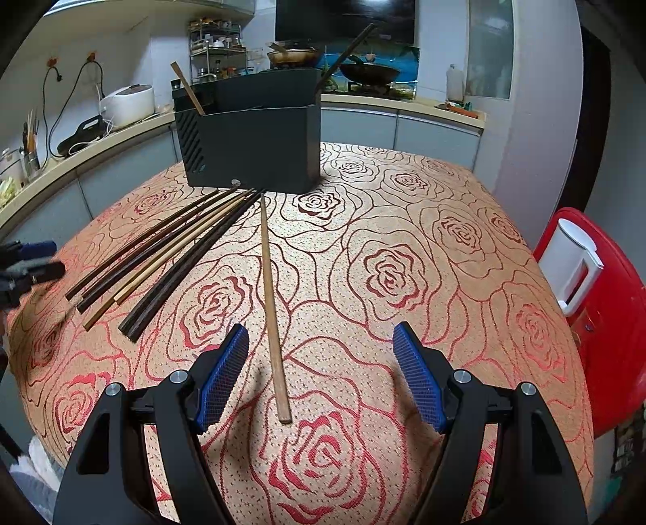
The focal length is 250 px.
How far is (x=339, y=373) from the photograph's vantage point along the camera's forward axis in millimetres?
136

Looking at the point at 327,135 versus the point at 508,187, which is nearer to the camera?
the point at 508,187

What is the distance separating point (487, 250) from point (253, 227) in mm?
256

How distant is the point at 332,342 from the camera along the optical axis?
153 mm

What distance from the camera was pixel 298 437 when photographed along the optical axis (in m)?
0.106

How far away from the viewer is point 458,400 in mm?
63

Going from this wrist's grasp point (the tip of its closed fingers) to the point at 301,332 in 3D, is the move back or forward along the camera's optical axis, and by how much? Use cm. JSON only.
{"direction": "forward", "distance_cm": 2.9}

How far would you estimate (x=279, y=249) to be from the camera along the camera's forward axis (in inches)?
8.83

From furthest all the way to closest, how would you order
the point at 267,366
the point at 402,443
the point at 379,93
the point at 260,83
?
the point at 379,93 > the point at 260,83 > the point at 267,366 > the point at 402,443

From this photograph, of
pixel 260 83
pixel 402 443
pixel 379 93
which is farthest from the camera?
pixel 379 93

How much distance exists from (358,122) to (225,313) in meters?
1.065

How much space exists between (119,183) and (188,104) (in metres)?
0.583

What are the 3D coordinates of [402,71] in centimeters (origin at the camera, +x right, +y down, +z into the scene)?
(50.3, -119.1, 112.6)

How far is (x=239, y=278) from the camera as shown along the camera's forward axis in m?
0.195

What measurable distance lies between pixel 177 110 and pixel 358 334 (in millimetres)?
384

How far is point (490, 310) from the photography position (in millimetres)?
169

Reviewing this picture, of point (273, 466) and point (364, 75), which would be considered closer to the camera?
point (273, 466)

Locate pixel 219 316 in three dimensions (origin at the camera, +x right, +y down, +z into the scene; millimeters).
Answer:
(-72, 37, 165)

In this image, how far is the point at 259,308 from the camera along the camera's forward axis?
0.173m

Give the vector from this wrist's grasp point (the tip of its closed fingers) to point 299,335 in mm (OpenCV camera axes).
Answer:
(-15, 9, 27)

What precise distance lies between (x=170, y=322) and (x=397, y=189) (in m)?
0.323

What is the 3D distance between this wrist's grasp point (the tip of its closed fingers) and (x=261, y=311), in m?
0.059

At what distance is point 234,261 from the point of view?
211 millimetres

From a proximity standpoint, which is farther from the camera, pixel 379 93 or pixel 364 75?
pixel 379 93

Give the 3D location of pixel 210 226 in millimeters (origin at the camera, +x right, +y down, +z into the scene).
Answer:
(-124, -43, 257)

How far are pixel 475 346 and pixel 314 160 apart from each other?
0.290 m

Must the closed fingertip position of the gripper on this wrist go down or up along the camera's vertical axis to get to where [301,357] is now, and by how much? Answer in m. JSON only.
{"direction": "down", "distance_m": 0.020}
